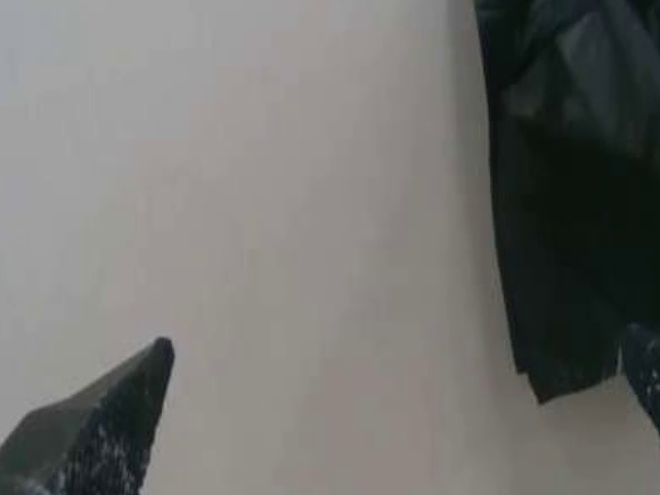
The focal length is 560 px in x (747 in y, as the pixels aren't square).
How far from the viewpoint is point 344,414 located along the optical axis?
0.47 metres

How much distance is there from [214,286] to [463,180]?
8.17 inches

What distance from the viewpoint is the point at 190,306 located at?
457mm

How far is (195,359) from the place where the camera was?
463 millimetres

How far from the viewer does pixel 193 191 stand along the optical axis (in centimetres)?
44.6

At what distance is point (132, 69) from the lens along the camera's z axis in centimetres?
43.7

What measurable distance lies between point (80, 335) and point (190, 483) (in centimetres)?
13.0

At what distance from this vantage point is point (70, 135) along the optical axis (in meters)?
0.45

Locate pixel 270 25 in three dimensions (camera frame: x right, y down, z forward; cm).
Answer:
(-4.4, -12.3, 43.0)

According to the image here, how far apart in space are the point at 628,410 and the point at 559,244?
0.18m

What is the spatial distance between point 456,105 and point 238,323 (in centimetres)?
21.5

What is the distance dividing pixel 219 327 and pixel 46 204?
0.503ft

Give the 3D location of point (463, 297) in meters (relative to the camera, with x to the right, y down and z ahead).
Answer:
(0.109, 0.031, 0.452)

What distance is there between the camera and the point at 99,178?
448mm

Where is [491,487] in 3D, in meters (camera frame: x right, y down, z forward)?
(0.142, 0.159, 0.477)

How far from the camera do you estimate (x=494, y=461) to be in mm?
474

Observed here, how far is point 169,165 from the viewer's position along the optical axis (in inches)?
17.50

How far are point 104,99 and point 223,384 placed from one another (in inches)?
7.54
